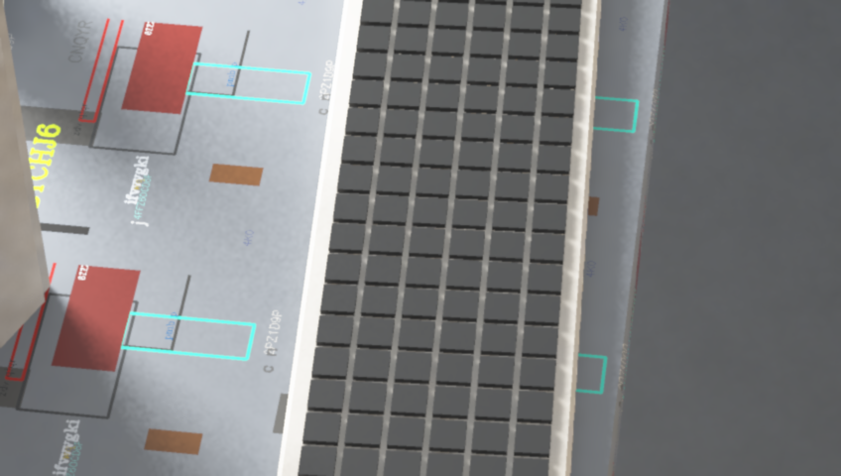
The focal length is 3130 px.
Looking through the camera, pixel (368, 47) is about 1.56 m away.
The distance between the lens and the keyboard at (447, 243) is 1.48 m.
From where the picture was taken, pixel (465, 42) is about 1.57 m away.
Pixel (390, 386) lies at roughly 1.42 m from the camera.
The vector from pixel (479, 198) to the keyboard at (447, 243) has a length of 0.03 m.
